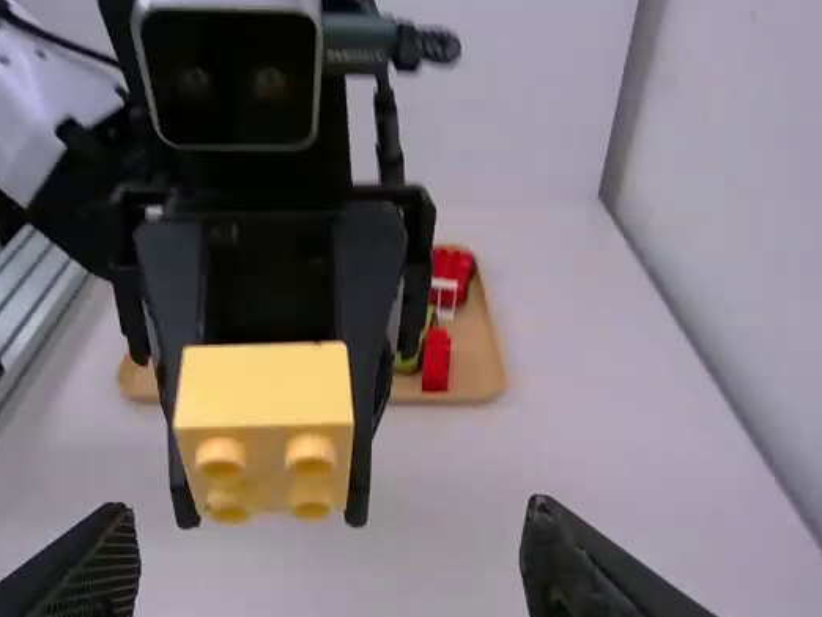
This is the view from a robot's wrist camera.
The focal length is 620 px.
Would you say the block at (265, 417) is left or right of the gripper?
left
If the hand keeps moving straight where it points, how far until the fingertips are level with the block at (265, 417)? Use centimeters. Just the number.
1.9
